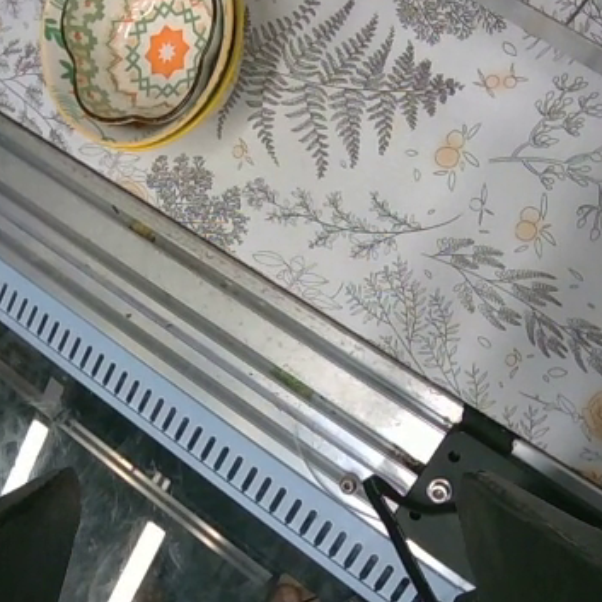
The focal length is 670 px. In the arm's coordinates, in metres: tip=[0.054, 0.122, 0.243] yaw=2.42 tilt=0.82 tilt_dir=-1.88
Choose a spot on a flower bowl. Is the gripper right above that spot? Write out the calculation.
Flower bowl: at (144, 33)
Where the gripper would land: (442, 330)
Offset right in the image: about -0.173 m
Offset up in the image: about 0.171 m
Image right, in the arm's axes = (cos(yaw), sin(yaw)) = (cos(2.42), sin(2.42)) = (-0.751, 0.661)
Image up, in the arm's axes = (-sin(yaw), cos(yaw)) = (-0.661, -0.751)
Move = offset right * image right + offset up * image up = -0.173 * (-0.751, 0.661) + 0.171 * (-0.661, -0.751) = (0.017, -0.243) m
Target = tip + move = (0.054, 0.122) + (0.017, -0.243) = (0.071, -0.121) m
Distance to move = sqrt(0.017^2 + (-0.243)^2) = 0.244 m
Lined up (within 0.02 m)? 0.244 >= 0.02, so no
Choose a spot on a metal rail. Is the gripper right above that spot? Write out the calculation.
Metal rail: at (278, 398)
Where the gripper would land: (442, 330)
Offset right in the image: about -0.096 m
Offset up in the image: about -0.045 m
Image right, in the arm's axes = (cos(yaw), sin(yaw)) = (cos(2.42), sin(2.42)) = (-0.751, 0.661)
Image up, in the arm's axes = (-sin(yaw), cos(yaw)) = (-0.661, -0.751)
Move = offset right * image right + offset up * image up = -0.096 * (-0.751, 0.661) + (-0.045) * (-0.661, -0.751) = (0.102, -0.030) m
Target = tip + move = (0.054, 0.122) + (0.102, -0.030) = (0.156, 0.092) m
Distance to move = sqrt(0.102^2 + (-0.030)^2) = 0.106 m
Lined up (within 0.02 m)? 0.106 >= 0.02, so no
